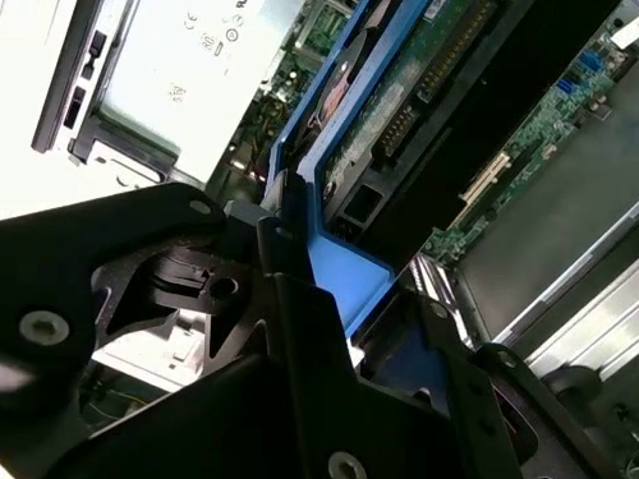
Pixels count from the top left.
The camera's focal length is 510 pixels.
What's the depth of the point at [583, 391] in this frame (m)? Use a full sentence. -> The camera sees the point at [583, 391] at a depth of 0.601 meters.
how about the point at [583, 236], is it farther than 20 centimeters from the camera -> Yes.
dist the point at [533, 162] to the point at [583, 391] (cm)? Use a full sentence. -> Measured point to point, the point at [533, 162] and the point at [583, 391] are 31.1 centimeters apart.
